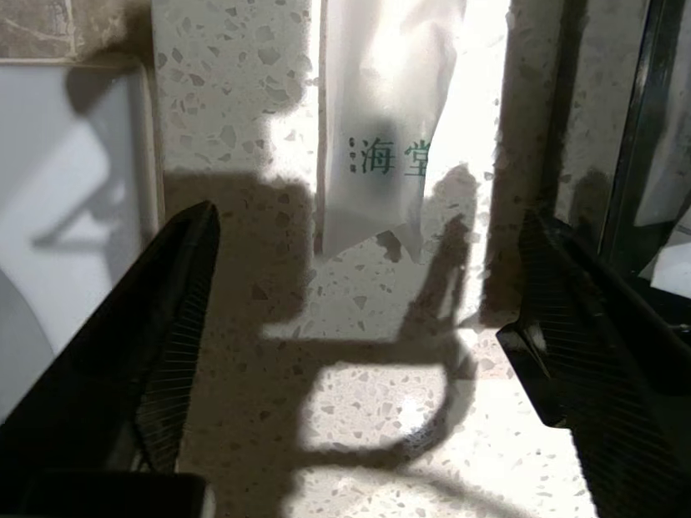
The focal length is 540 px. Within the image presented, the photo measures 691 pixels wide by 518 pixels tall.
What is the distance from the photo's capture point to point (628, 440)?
0.081 metres

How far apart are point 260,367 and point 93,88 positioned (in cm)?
28.0

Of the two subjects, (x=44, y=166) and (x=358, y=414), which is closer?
(x=358, y=414)

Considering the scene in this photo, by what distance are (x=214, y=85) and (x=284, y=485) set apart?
0.452 feet

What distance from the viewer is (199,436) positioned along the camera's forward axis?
7.35 inches

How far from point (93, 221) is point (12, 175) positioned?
6.4 cm

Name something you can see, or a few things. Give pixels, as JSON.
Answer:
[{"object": "box wall", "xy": [634, 151]}]

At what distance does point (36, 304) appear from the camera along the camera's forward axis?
409mm

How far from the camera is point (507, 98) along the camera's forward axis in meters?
0.158

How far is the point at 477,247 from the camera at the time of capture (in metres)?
0.170

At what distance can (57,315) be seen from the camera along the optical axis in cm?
41.2

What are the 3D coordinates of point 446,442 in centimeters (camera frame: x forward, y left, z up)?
(19.1, -3.5, -6.4)

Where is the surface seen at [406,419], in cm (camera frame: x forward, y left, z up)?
(18.7, -2.1, -5.5)

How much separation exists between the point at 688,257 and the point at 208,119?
146 mm

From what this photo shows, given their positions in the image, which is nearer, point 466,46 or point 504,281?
point 466,46

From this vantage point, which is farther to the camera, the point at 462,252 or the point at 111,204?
the point at 111,204

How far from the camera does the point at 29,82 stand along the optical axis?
0.359 meters

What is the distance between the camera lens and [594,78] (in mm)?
154
